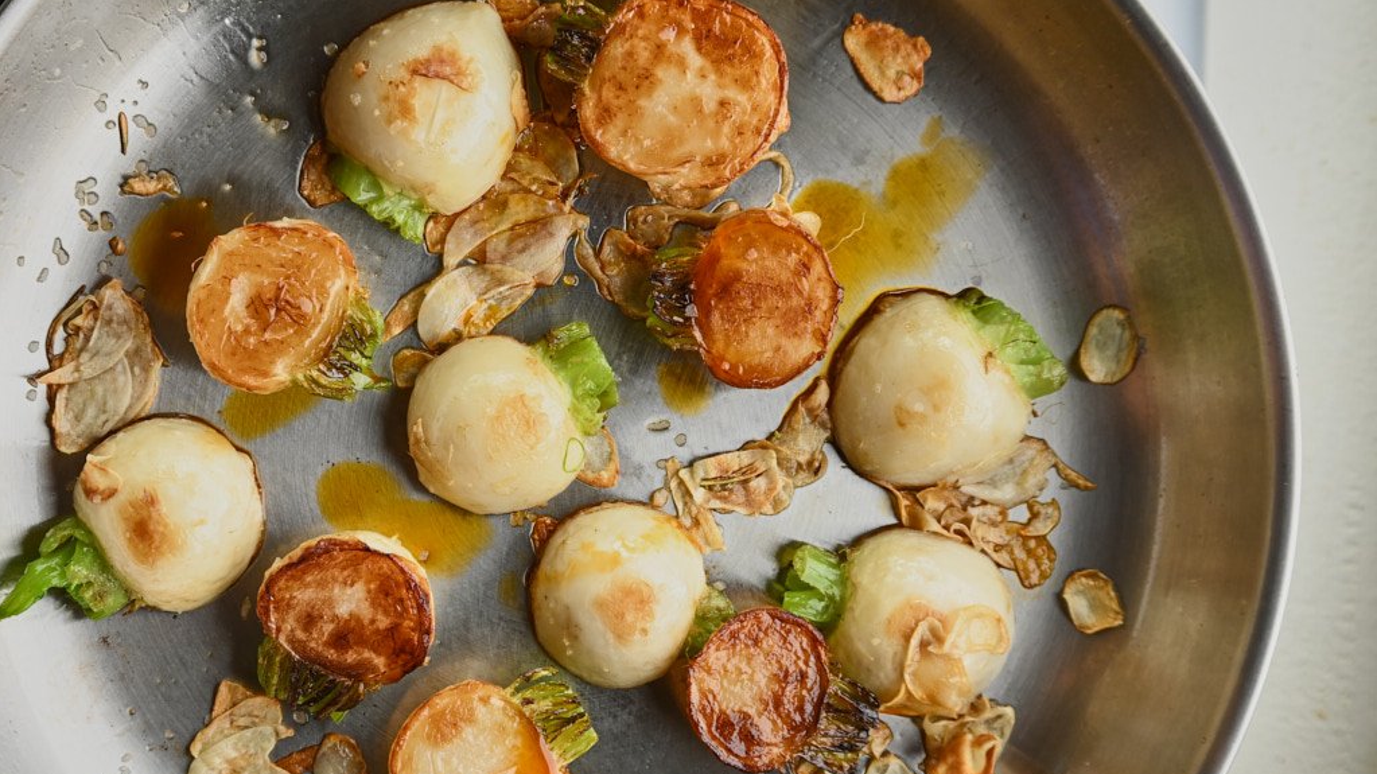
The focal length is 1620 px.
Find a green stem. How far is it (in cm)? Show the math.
Position in the image: (69, 575)
Endpoints: (14, 583), (115, 571)
Span in pixels = √((115 − 14)² + (583 − 571)²) = 102 px
Physical span ≈ 2.2 cm
Depth = focal length × physical span / span in pixels = 1620 × 2.2 / 102 = 34.9 cm
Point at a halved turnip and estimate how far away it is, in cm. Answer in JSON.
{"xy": [151, 522], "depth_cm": 34.3}
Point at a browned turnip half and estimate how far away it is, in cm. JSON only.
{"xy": [684, 92], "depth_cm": 35.1}
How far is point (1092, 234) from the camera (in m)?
0.374
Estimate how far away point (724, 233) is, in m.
0.357
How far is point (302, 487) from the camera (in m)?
0.365
